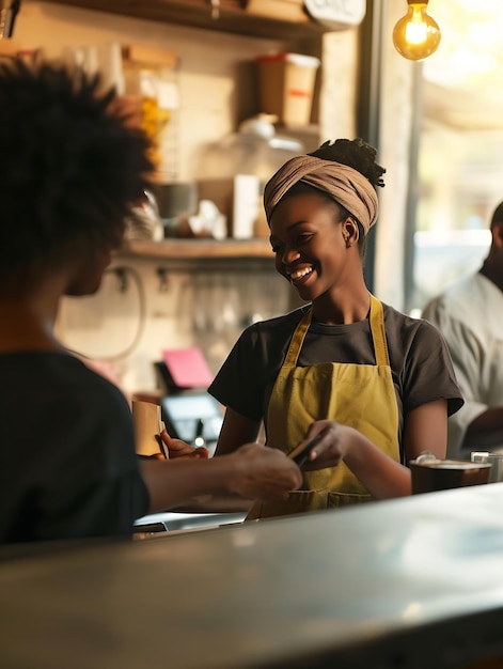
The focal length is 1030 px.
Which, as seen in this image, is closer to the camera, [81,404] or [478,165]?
[81,404]

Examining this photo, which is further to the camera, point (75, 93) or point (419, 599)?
point (75, 93)

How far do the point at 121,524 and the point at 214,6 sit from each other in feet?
9.27

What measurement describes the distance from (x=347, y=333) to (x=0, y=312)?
86 cm

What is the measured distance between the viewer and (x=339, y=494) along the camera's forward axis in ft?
5.52

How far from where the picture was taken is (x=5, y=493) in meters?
0.95

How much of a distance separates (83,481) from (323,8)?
312cm

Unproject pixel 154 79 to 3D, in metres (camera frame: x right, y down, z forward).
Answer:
(-0.33, -0.88, 3.55)

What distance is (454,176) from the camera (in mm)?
4371

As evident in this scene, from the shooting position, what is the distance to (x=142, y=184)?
1.10 meters

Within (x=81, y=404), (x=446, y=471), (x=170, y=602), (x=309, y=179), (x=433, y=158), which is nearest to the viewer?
(x=170, y=602)

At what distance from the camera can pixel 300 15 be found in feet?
12.3

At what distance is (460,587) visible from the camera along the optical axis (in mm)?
843

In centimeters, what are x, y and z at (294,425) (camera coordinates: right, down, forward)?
(7, 15, 174)

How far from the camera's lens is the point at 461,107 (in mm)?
4312

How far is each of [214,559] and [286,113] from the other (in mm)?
3158

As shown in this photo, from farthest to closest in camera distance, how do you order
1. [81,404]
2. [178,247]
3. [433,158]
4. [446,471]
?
1. [433,158]
2. [178,247]
3. [446,471]
4. [81,404]

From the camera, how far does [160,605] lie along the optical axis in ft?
2.52

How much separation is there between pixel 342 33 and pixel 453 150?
0.71 meters

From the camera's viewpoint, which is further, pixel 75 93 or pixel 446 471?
pixel 446 471

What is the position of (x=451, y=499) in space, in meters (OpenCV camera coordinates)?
(0.22, 0.18, 1.14)

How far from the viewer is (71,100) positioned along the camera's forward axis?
1.05 meters

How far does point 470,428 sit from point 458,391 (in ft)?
2.98
